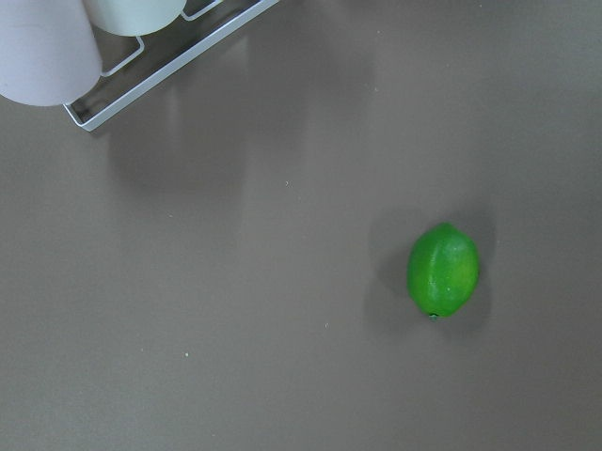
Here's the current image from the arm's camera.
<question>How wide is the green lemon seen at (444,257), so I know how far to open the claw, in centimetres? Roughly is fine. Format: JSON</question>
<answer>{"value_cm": 5}</answer>
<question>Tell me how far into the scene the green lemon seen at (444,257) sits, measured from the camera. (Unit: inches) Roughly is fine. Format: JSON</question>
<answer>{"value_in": 13}</answer>
